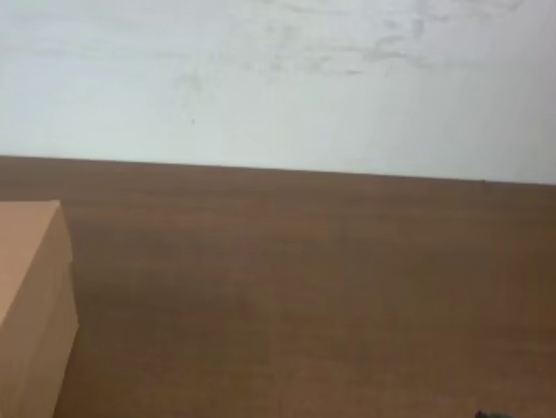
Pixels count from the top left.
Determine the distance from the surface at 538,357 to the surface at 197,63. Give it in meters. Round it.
~0.42 meters
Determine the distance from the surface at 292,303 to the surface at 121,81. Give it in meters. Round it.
~0.33 meters
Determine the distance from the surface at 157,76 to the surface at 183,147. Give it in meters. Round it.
~0.09 meters
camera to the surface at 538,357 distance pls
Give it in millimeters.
~377 millimeters
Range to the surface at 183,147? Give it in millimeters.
~619 millimeters
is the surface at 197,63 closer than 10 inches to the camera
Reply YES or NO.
NO
